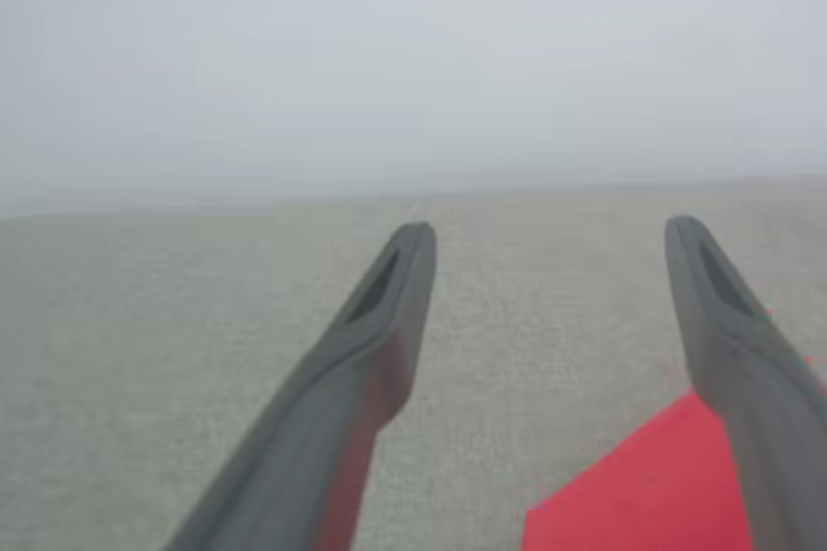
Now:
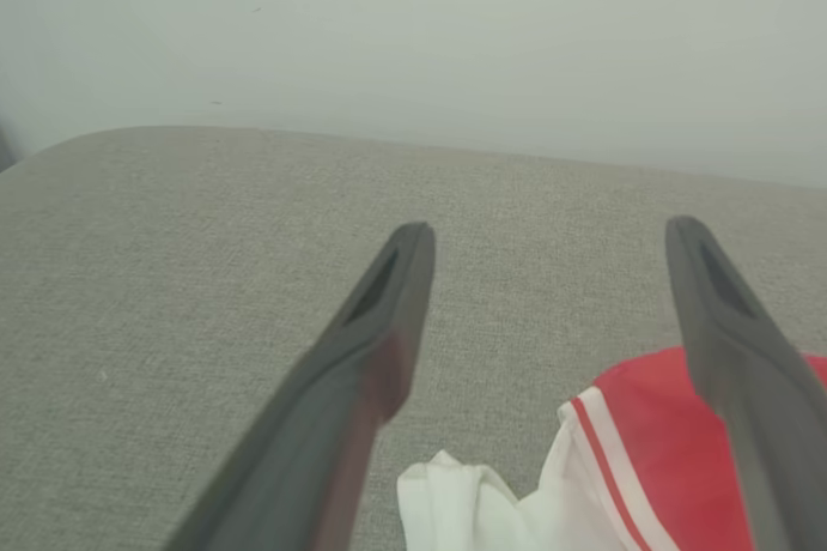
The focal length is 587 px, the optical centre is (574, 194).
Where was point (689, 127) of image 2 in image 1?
[507, 112]
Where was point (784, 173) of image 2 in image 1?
[608, 144]
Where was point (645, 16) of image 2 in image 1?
[439, 4]
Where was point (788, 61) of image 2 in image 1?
[592, 36]
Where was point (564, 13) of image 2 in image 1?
[350, 10]
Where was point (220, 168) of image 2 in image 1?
out of view
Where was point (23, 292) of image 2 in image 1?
out of view
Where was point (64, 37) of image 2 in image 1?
out of view
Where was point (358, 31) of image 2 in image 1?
[113, 54]
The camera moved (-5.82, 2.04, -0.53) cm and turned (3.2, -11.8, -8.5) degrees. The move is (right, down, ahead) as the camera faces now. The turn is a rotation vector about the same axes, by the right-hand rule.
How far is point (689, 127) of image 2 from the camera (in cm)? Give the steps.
In image 1: (507, 112)
Lens distortion: small
With the camera's turn undone = (507, 112) rotated by (-3.2, 11.8, 8.5) degrees = (638, 145)
Shift in x = 638 - 689 = -51 px
Pixels from centre = 638 - 574 = 64 px
Depth = (focal length × move right - pixels from centre × move ahead) / shift = (587 × (-5.82) - 64 × (-0.53)) / (-51) = (-3416.34 - (-33.92)) / (-51) = -3382.42 / (-51) = 66.3 cm
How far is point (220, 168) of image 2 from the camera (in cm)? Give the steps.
In image 1: out of view, so can't triangulate
Depth by eye ≈ 41.4 cm
